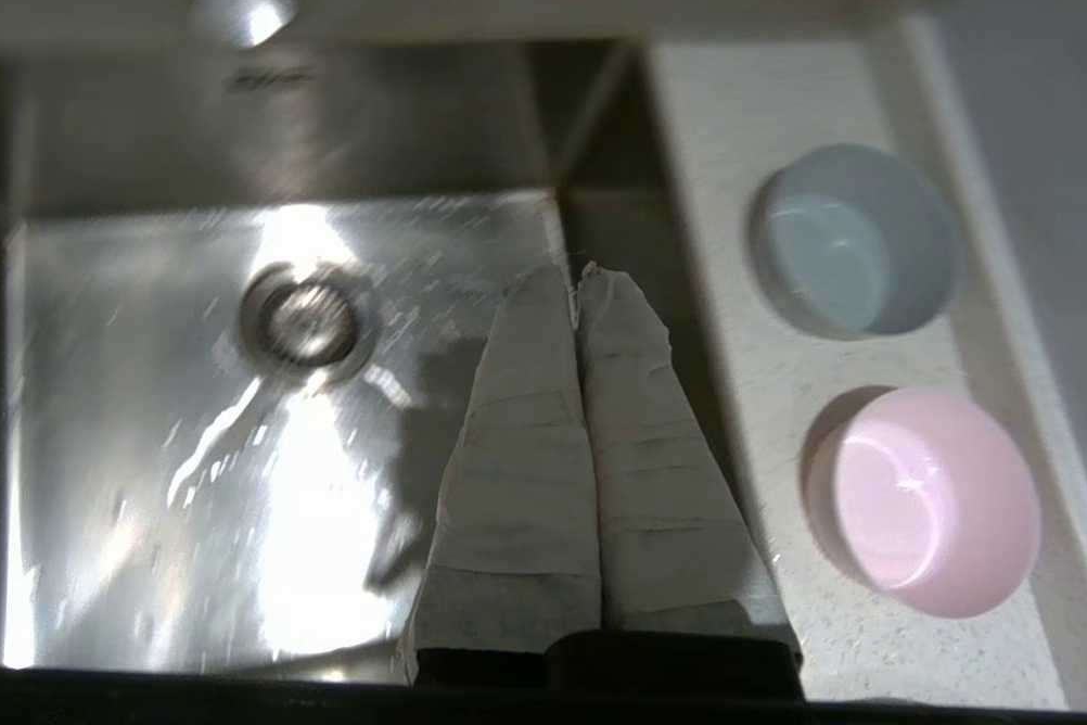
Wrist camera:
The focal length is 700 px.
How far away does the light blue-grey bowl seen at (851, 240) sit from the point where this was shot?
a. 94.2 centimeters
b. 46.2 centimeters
b. 46.2 centimeters
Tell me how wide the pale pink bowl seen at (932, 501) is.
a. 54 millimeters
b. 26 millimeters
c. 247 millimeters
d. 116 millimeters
d. 116 millimeters
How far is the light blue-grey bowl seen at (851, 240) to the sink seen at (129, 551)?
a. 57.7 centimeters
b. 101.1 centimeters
a. 57.7 centimeters
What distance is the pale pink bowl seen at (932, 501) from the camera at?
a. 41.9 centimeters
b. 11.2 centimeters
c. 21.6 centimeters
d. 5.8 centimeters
a. 41.9 centimeters
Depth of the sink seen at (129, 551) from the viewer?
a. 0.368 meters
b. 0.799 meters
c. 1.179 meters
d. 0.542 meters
d. 0.542 meters
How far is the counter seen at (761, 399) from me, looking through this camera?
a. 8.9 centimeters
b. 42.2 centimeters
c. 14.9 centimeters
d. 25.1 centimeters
b. 42.2 centimeters
